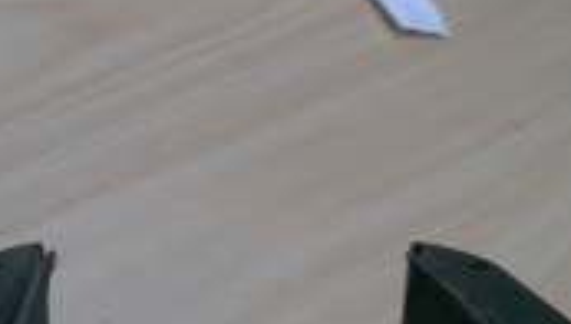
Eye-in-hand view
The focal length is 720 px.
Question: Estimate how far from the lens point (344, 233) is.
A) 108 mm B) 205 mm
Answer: B)

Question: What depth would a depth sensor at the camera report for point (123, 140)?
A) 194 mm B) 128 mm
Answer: A)

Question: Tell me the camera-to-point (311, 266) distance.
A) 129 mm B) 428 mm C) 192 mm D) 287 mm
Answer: C)

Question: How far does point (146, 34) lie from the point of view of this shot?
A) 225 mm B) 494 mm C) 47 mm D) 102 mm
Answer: A)

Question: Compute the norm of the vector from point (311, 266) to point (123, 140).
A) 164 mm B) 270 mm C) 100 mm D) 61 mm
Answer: D)

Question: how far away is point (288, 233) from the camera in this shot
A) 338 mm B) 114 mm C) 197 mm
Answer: C)

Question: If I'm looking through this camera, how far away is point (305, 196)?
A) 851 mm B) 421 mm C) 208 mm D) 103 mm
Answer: C)

